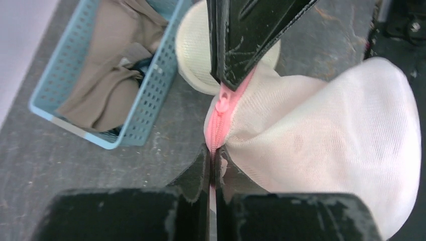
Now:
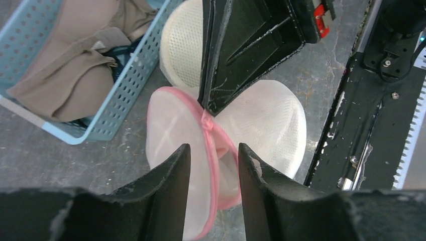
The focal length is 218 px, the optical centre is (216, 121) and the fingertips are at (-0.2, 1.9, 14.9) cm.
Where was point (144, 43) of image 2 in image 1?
[161, 51]
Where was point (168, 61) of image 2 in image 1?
[184, 63]
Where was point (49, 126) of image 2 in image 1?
[90, 136]
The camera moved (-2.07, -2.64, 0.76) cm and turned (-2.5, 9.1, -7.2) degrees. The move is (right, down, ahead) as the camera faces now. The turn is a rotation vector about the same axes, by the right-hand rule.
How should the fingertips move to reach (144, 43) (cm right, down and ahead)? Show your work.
Match in image 1: (161, 51)
Lens distortion: small, but the shift is too small to rely on once the turn is undone
Estimated depth ≈ 32.3 cm
Right of the camera = (x − centre x) × depth / focal length = (144 − 216) × 32.3 / 218 = -10.7 cm
Down from the camera = (y − centre y) × depth / focal length = (43 − 121) × 32.3 / 218 = -11.6 cm
Offset = (right, down, depth) − fingertips = (-10.7, -11.6, 32.3) − (-0.2, 1.9, 14.9) = (-10.5, -13.5, 17.4) cm
Would closing now pinch that exact spot? no
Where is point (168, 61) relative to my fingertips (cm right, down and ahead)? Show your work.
Match in image 1: (184, 63)
Lens distortion: small
With the camera's turn undone = (184, 63) rotated by (2.5, -9.1, 7.2) degrees = (156, 45)
Shift in y = 45 − 61 = -16 px
Pixels from centre = 45 − 121 = -76 px
Depth = (focal length × move down − pixels from centre × move ahead) / shift = (218 × (-2.64) − (-76) × 0.76) / (-16) = (-575.52 − (-57.76)) / (-16) = -517.76 / (-16) = 32.4 cm
Right of the camera = (x − centre x) × depth / focal length = (168 − 216) × 32.4 / 218 = -7.1 cm
Down from the camera = (y − centre y) × depth / focal length = (61 − 121) × 32.4 / 218 = -8.9 cm
Offset = (right, down, depth) − fingertips = (-7.1, -8.9, 32.4) − (-0.2, 1.9, 14.9) = (-6.9, -10.8, 17.5) cm
Would closing now pinch that exact spot? no
